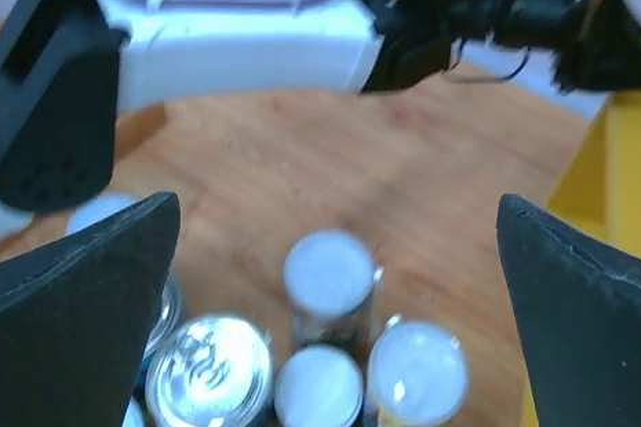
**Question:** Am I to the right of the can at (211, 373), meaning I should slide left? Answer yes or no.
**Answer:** Yes.

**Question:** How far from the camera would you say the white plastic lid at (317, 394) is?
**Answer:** 399 millimetres.

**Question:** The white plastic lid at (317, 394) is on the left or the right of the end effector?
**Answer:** Left.

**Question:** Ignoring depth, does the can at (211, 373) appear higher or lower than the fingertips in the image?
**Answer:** Lower.

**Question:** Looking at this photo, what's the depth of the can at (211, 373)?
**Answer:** 371 millimetres.

